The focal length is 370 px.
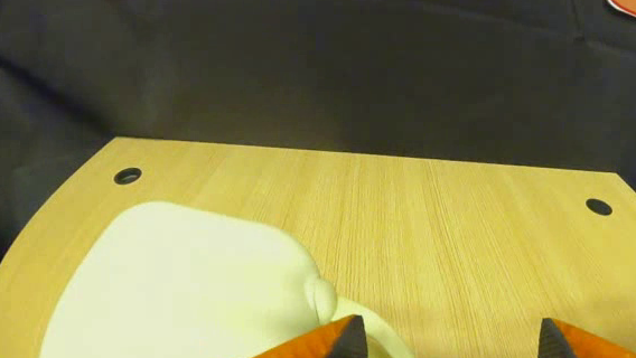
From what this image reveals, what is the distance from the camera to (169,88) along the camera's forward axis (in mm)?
616

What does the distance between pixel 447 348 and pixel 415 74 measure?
0.433m

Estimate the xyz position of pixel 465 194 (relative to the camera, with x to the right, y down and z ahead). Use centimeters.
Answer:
(23.0, 2.8, 52.9)

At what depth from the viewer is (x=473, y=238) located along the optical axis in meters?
0.443

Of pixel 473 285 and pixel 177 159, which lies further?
pixel 177 159

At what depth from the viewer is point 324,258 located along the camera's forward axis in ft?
1.433

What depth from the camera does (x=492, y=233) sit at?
447 millimetres

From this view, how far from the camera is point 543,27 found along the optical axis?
1.340ft

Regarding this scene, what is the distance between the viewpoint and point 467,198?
0.518 meters

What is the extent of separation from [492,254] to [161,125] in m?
0.651

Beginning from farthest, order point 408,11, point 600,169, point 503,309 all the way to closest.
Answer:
point 600,169
point 408,11
point 503,309

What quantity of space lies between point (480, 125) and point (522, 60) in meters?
0.148

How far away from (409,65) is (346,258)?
12.99 inches

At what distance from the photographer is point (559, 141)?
537 mm

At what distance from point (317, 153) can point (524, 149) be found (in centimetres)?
38.2

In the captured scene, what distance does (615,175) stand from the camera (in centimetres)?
55.6

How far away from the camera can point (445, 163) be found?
60.5cm

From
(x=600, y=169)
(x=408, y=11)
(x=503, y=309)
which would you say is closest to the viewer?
(x=503, y=309)

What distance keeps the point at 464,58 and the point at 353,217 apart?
0.314m

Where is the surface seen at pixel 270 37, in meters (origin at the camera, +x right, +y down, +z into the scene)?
(-0.089, -0.239, 0.516)

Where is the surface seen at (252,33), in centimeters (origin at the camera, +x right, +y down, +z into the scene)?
(-12.0, -24.7, 51.5)
